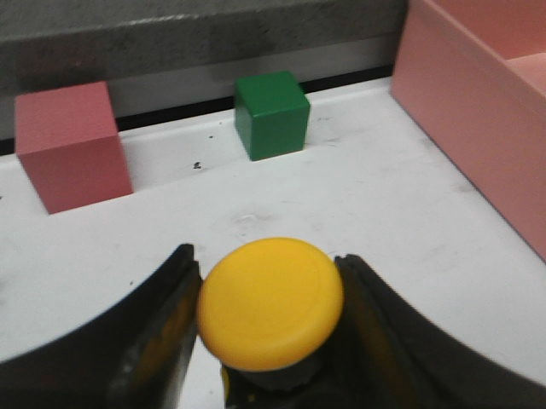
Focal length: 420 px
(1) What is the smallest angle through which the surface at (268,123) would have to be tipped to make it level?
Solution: About 88 degrees
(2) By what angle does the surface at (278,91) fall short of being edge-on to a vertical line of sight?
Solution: About 88 degrees
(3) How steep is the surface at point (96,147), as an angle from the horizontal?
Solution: About 89 degrees
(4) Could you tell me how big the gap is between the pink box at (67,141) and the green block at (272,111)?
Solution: About 9.1 cm
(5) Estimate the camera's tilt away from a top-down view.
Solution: About 38 degrees
